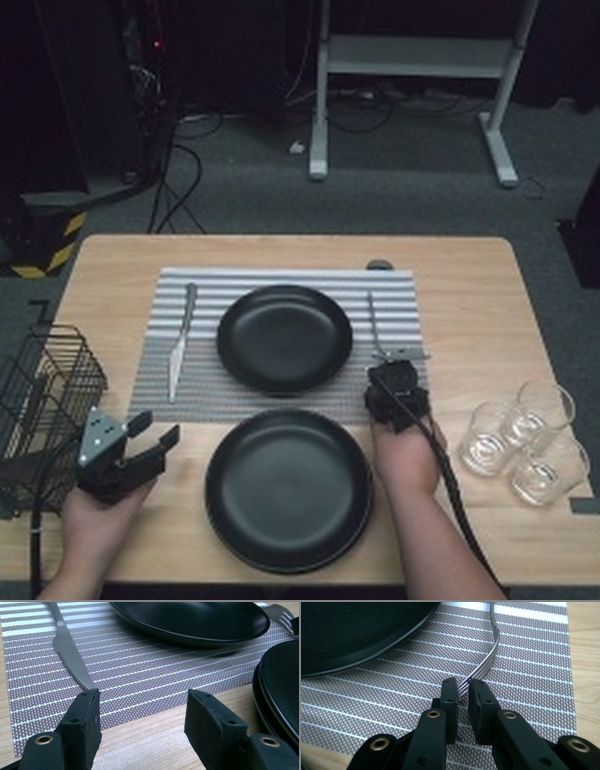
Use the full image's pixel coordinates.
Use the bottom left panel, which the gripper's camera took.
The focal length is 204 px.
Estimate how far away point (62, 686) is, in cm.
17.0
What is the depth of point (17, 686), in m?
0.165
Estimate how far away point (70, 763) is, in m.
0.075
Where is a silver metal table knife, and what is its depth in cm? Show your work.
Location: (66, 647)
Edges: (53, 646), (72, 637)
Size in the image = sqrt((72 - 53)^2 + (646 - 637)^2) = 21 px
Actual size ≈ 2.3 cm
Depth = focal length * actual size / size in the image = 204 * 2.3 / 21 = 22.3 cm
